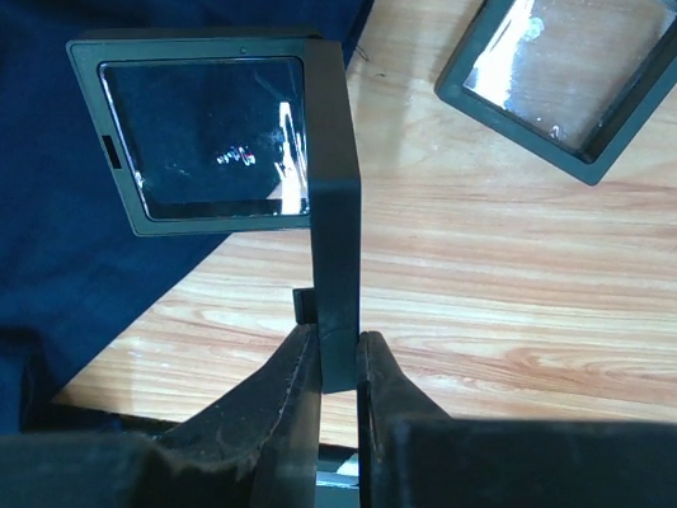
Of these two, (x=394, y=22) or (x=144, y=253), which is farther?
(x=144, y=253)

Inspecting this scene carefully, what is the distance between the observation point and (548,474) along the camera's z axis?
3.1 cm

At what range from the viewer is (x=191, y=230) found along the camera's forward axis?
0.624 feet

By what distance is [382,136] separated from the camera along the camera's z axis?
0.219 meters

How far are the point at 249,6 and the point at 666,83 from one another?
0.147 meters

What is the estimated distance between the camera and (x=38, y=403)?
0.962 feet

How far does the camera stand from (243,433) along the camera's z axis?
7.6cm

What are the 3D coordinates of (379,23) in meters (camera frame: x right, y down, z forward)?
(0.015, -0.084, 0.201)

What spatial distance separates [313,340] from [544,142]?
0.120 m

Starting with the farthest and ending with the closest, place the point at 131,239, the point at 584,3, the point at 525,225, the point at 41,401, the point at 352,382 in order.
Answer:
the point at 41,401 → the point at 131,239 → the point at 525,225 → the point at 584,3 → the point at 352,382

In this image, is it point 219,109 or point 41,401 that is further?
point 41,401

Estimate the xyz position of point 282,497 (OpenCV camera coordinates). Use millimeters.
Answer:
(-8, 37, 81)

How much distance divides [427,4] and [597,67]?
6.6 cm

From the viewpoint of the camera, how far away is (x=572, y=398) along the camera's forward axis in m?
0.265

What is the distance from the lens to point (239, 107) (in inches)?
6.32

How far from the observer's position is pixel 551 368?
0.259 meters

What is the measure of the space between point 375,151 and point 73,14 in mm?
122
